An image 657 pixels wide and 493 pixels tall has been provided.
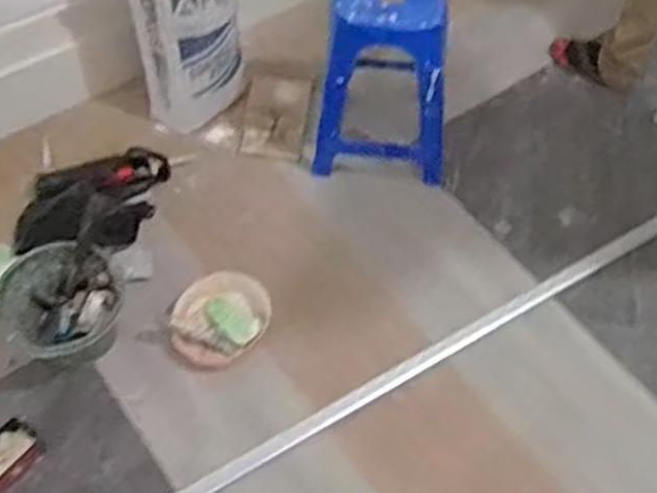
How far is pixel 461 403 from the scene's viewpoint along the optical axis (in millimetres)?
1677

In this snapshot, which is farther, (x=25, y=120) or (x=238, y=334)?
(x=25, y=120)

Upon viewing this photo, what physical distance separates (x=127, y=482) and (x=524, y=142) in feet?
4.14

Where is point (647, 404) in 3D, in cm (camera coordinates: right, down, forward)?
(71.0, 35.3, 169.8)

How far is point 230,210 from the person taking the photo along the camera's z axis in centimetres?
200.2

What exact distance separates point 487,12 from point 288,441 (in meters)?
1.48

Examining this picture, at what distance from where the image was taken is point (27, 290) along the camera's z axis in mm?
1716

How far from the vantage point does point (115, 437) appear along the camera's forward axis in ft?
5.35

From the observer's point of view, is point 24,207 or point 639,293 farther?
point 24,207

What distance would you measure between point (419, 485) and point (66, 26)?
1382mm

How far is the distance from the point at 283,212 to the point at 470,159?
503 mm

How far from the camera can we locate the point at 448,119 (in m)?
2.11

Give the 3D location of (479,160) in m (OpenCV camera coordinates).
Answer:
(0.395, -0.224, 2.038)

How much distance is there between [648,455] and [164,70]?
1425 mm

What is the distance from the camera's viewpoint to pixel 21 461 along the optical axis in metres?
1.60

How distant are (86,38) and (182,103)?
0.938 ft

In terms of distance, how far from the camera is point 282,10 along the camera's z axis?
2.40 m

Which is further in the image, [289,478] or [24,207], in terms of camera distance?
[24,207]

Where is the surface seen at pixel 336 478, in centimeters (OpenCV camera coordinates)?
(2.1, 46.5, 160.3)

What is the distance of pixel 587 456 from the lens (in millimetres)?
1706

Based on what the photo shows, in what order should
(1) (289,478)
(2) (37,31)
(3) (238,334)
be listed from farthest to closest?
(2) (37,31), (3) (238,334), (1) (289,478)

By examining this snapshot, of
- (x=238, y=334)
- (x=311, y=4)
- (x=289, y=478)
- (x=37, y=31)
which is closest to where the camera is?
(x=289, y=478)

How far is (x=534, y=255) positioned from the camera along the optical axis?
1912 mm
